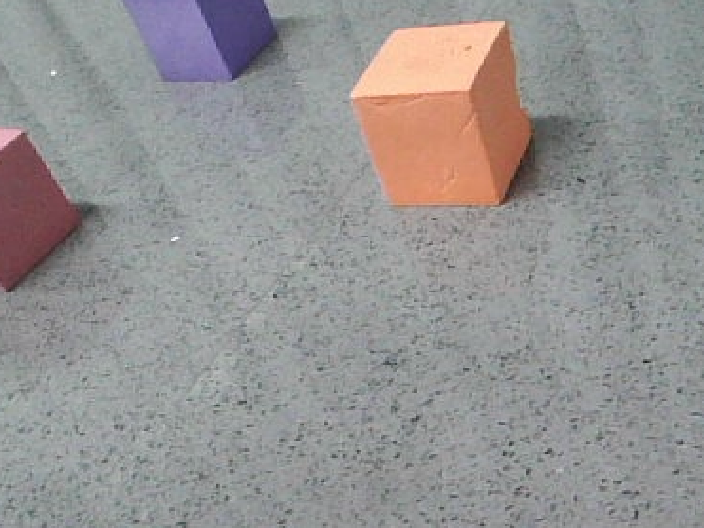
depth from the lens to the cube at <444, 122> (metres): 0.418
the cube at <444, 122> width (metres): 0.078
